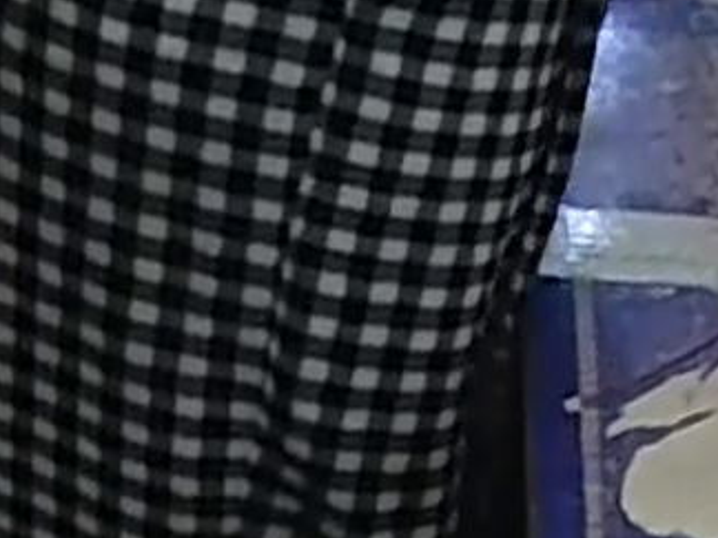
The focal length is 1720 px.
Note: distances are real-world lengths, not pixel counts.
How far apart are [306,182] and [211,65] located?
4.7 cm

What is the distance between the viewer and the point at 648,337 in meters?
0.59

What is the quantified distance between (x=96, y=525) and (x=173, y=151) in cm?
15.2

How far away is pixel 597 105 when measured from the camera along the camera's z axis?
2.325 ft

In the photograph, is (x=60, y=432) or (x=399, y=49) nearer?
(x=399, y=49)

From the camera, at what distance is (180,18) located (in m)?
0.53

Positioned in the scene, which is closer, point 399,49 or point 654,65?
point 399,49

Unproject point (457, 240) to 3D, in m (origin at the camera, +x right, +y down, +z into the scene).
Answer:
(0.032, -0.009, 0.569)

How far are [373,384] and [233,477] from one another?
0.06 m

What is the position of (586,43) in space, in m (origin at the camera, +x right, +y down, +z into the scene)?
(0.079, -0.078, 0.592)

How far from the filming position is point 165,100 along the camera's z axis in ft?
1.77

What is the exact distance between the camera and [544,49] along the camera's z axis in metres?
0.57

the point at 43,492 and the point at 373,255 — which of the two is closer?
the point at 373,255

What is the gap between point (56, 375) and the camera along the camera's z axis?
602 mm

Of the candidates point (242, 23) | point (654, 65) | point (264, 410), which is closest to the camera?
point (242, 23)

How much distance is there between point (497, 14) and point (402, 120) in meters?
0.04

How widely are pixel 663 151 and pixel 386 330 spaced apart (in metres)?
0.18

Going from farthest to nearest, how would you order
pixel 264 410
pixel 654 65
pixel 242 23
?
pixel 654 65 > pixel 264 410 > pixel 242 23

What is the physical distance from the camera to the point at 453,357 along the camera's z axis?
23.24 inches

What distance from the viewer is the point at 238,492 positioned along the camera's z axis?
23.78 inches

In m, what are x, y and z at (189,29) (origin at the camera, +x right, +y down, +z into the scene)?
(-0.052, -0.073, 0.530)

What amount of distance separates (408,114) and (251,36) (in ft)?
0.18

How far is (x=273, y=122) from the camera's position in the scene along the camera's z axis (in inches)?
21.25
